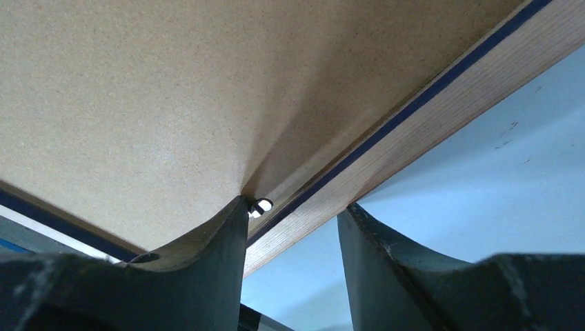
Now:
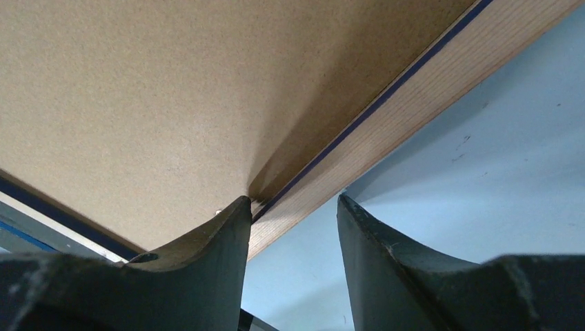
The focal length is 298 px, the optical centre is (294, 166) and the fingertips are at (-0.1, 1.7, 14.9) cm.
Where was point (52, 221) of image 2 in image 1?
[45, 227]
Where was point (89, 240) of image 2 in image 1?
[85, 244]
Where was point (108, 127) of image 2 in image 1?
[119, 122]
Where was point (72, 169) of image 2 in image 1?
[72, 170]
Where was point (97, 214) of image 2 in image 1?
[99, 217]
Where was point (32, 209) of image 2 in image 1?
[22, 216]
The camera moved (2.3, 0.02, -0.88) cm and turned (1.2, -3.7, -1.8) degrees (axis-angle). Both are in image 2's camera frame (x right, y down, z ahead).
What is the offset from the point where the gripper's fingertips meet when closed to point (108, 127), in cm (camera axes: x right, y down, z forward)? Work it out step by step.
In image 1: (119, 122)
Lens distortion: small
Corrected for the turn = (119, 122) rotated by (-1.2, 3.7, 1.8) degrees = (146, 125)
Disparity in x = 146 - 108 = 38 px
Pixels from centre = 146 - 294 = -148 px
Depth = (focal length × move right - pixels from centre × move ahead) / disparity = (298 × 2.3 - (-148) × (-0.88)) / 38 = (685.4 - 130.24) / 38 = 555.16 / 38 = 14.6 cm
Right of the camera = (x - centre x) × depth / focal length = (108 - 294) × 14.6 / 298 = -9.1 cm
Down from the camera = (y - centre y) × depth / focal length = (127 - 166) × 14.6 / 298 = -1.9 cm
Offset = (right, down, depth) - fingertips = (-9.1, -1.9, 14.6) - (-0.1, 1.7, 14.9) = (-9.0, -3.6, -0.3) cm
Between the fingers? no
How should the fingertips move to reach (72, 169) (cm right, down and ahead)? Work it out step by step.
In image 1: (72, 170)
Lens distortion: small
Corrected for the turn = (72, 170) rotated by (-1.2, 3.7, 1.8) degrees = (100, 170)
Disparity in x = 100 - 72 = 28 px
Pixels from centre = 100 - 294 = -194 px
Depth = (focal length × move right - pixels from centre × move ahead) / disparity = (298 × 2.3 - (-194) × (-0.88)) / 28 = (685.4 - 170.72) / 28 = 514.68 / 28 = 18.4 cm
Right of the camera ≈ -13.9 cm
Down from the camera ≈ 0.2 cm
Offset = (right, down, depth) - fingertips = (-13.9, 0.2, 18.4) - (-0.1, 1.7, 14.9) = (-13.8, -1.5, 3.5) cm
Between the fingers? no
